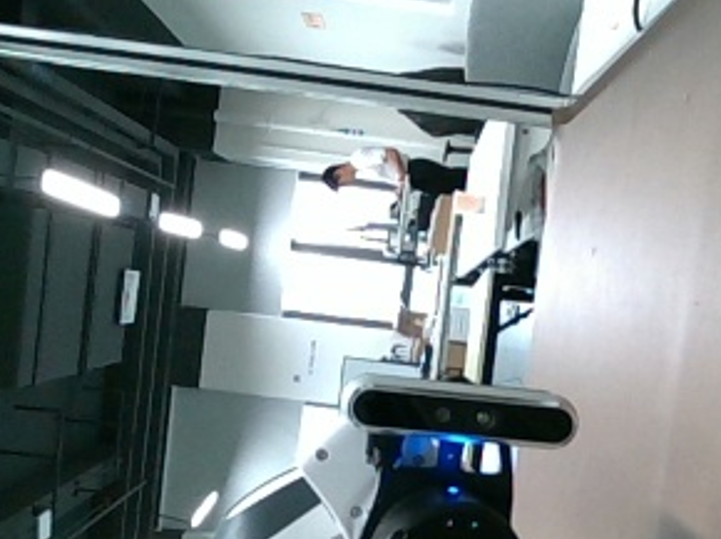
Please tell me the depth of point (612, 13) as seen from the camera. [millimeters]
1167 mm, roughly.
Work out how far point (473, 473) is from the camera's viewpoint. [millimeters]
415 mm or so.
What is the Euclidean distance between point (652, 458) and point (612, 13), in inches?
25.5 in
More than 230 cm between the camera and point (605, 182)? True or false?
false
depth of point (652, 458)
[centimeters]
71.7 cm or so.
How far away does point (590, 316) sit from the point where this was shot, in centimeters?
104.3 cm or so.
